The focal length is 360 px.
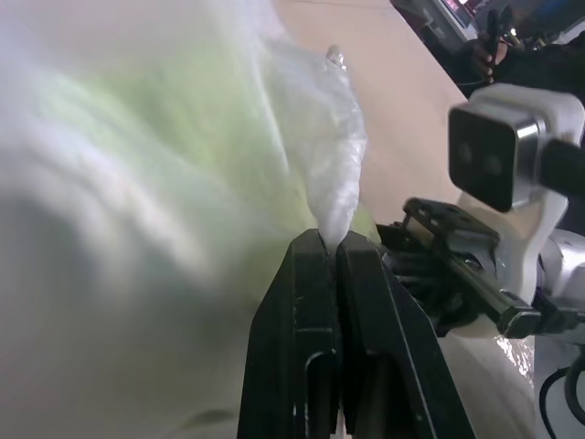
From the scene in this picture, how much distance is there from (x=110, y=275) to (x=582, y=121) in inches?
6.75

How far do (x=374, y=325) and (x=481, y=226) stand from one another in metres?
0.11

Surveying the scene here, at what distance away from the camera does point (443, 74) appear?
57.8cm

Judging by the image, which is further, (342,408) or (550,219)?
(550,219)

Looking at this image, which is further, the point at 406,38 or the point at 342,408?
the point at 406,38

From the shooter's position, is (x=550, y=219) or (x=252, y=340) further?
(x=550, y=219)

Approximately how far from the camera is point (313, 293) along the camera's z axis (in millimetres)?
66

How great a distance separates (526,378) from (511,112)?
9.28 inches

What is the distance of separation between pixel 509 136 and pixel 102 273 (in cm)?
15.0

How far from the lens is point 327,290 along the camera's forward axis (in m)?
0.07

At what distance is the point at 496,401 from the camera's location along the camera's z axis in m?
0.24

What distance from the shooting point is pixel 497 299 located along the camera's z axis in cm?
12.3

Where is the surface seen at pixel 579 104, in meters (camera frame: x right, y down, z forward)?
(0.099, -0.040, 0.122)

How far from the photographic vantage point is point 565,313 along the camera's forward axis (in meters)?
0.16

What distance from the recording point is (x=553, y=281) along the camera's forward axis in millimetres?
175

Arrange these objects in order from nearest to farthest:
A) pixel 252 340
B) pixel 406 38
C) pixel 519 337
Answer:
1. pixel 252 340
2. pixel 519 337
3. pixel 406 38

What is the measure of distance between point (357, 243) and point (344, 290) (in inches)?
0.57

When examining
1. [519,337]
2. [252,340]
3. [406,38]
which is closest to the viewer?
[252,340]

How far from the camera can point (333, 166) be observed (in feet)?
0.36

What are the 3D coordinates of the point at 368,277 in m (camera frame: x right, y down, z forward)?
(0.015, 0.011, 0.069)

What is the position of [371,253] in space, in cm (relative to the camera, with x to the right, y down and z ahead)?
(1.6, 0.7, 7.5)

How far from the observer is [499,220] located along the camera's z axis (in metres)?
0.15
